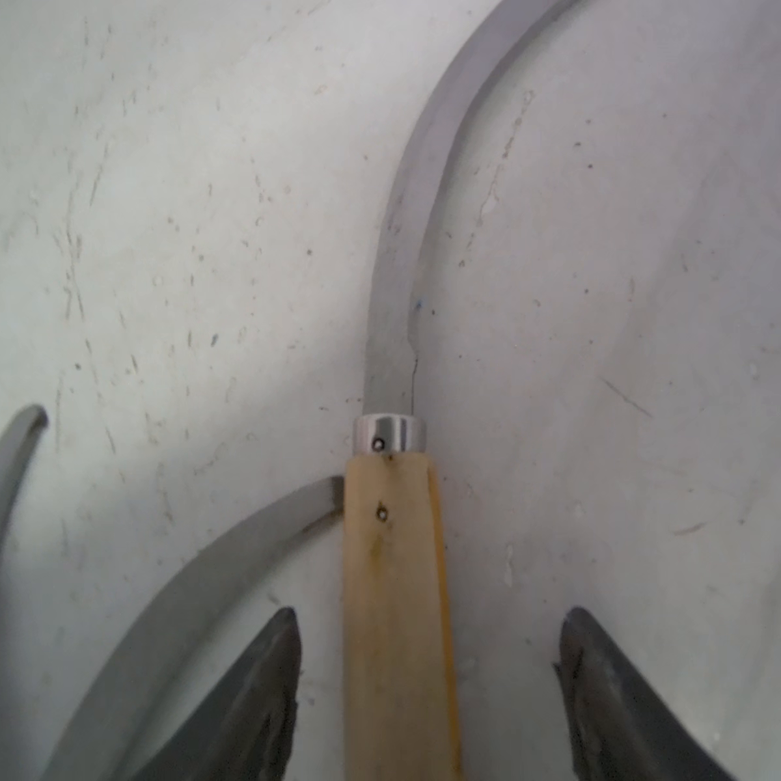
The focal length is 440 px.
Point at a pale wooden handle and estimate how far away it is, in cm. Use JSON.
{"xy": [403, 739], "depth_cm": 8.1}
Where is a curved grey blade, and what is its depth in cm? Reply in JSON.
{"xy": [511, 25], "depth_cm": 13.2}
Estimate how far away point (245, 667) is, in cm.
7.5
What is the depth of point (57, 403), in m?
0.128
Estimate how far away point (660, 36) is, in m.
0.126
